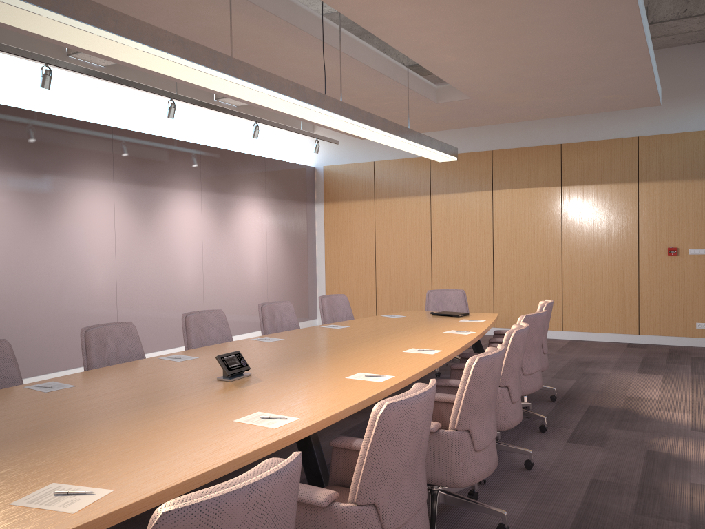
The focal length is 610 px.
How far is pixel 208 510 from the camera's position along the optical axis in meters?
1.30

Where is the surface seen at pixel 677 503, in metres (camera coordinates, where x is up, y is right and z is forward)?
(-1.36, 1.84, 3.46)

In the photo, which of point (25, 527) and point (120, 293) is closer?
point (25, 527)

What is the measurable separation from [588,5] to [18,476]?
4226 mm

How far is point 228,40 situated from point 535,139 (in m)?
6.28

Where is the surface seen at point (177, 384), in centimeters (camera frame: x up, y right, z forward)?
(-65, -95, 333)

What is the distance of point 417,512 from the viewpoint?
7.54 feet

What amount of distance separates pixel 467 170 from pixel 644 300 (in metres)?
3.40

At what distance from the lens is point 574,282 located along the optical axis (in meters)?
9.43

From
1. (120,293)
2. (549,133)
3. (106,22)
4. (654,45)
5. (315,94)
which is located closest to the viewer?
(106,22)

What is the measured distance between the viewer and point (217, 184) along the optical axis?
30.5 feet

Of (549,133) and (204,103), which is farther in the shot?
(549,133)

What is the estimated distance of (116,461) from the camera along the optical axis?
6.97ft

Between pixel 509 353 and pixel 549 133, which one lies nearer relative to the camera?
pixel 509 353

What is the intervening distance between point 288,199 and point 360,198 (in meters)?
1.33

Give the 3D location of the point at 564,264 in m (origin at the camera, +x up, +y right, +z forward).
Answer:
(0.01, 3.29, 9.50)

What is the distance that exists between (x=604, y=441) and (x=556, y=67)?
3.27 metres

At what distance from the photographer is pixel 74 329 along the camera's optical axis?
7128 millimetres

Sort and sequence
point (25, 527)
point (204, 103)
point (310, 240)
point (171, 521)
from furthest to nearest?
point (310, 240) → point (204, 103) → point (25, 527) → point (171, 521)

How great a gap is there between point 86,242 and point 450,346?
4.87 m

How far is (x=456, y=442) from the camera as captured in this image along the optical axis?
9.55 ft

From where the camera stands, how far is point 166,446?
2.27 m

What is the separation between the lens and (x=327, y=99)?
422 centimetres
